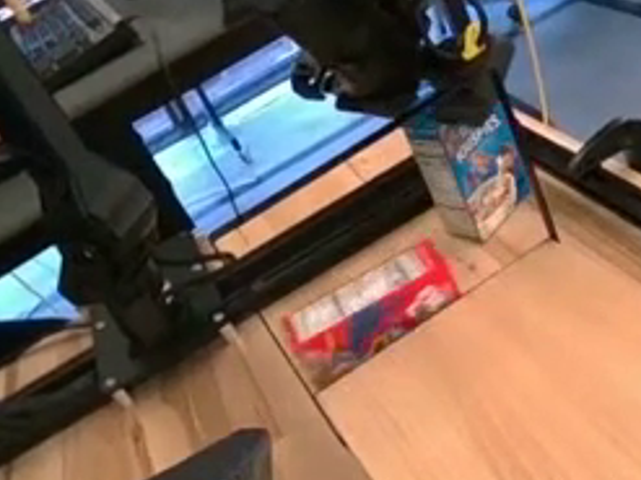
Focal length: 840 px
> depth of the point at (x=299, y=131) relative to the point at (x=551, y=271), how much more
about 2.73 meters
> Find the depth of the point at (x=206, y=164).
about 3.36 meters
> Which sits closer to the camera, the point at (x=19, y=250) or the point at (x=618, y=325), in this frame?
the point at (x=618, y=325)
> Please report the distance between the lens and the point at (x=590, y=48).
about 3.05 meters
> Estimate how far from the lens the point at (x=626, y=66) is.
about 2.82 meters
